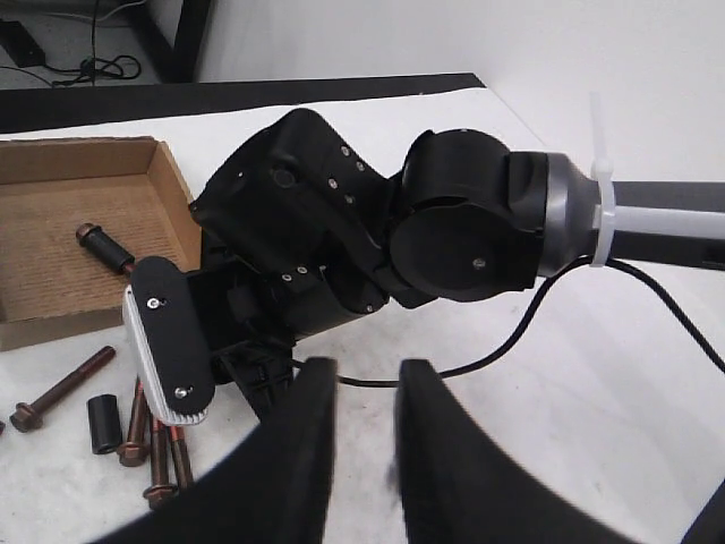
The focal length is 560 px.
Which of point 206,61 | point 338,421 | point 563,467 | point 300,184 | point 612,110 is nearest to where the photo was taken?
point 300,184

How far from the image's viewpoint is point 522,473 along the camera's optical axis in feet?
0.251

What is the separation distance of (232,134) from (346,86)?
0.689ft

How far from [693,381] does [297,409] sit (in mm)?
678

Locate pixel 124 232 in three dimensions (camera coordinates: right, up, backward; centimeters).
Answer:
(-19.6, 1.2, -46.0)

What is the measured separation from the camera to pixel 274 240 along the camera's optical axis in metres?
0.278

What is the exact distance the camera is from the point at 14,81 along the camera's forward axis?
4.789ft

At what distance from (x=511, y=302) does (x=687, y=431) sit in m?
0.218

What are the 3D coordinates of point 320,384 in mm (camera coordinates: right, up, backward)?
(-8, -24, -100)

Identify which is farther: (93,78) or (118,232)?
(93,78)

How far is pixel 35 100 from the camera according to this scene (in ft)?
1.692

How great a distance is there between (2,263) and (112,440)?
0.520ft

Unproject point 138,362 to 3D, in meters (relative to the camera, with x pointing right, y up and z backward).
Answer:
(-0.106, -0.054, -0.266)

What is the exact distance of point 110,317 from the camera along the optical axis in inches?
15.52

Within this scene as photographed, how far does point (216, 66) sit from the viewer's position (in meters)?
1.532

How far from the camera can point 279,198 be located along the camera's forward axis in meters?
0.264

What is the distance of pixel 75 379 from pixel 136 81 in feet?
4.862

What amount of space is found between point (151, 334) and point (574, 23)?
0.721 m

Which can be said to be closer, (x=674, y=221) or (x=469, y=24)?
(x=674, y=221)

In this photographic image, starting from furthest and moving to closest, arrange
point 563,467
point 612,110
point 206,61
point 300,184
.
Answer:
point 206,61, point 612,110, point 563,467, point 300,184

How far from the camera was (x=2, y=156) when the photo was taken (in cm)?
42.7

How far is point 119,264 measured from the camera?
1.396 feet

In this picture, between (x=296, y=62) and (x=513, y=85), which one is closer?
(x=513, y=85)
